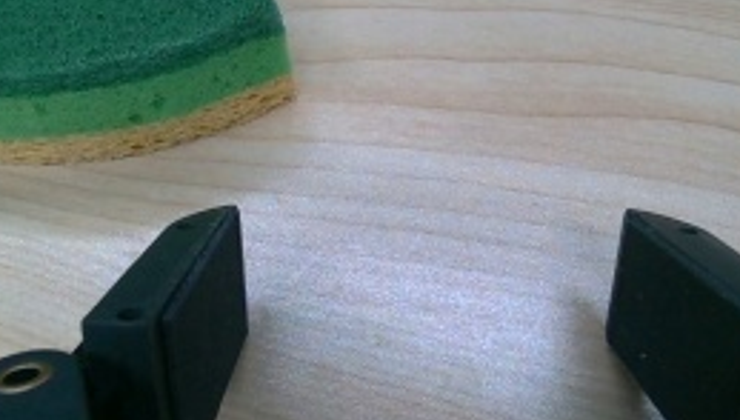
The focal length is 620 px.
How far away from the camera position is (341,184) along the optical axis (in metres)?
0.123

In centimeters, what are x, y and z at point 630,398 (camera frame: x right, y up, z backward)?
(4.4, -3.2, -10.2)

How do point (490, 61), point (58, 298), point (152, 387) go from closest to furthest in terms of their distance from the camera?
point (152, 387)
point (58, 298)
point (490, 61)

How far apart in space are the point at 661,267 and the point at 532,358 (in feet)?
0.102

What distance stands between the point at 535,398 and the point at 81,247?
3.40 inches

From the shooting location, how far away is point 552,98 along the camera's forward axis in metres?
0.134

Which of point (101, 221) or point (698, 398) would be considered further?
point (101, 221)

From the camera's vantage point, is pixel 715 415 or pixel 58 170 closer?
pixel 715 415

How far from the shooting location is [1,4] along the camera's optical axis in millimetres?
107

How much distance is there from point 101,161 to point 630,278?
10.0 cm

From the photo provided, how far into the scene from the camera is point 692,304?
0.248 ft

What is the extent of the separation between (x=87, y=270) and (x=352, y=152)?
0.055 metres

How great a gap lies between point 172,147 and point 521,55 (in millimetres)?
78

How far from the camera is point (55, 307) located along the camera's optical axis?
11.0cm

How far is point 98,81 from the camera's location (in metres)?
0.106

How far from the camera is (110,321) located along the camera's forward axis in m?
0.065

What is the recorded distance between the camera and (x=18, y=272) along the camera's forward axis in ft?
0.371

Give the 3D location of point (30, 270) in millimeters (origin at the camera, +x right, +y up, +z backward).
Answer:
(-62, -11, -114)

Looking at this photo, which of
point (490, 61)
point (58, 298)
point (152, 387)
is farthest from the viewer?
point (490, 61)

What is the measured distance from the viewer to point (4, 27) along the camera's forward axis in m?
0.106

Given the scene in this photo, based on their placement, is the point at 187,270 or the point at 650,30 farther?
the point at 650,30

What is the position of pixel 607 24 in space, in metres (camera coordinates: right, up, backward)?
(0.055, 0.043, -0.145)

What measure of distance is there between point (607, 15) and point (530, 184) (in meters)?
0.053
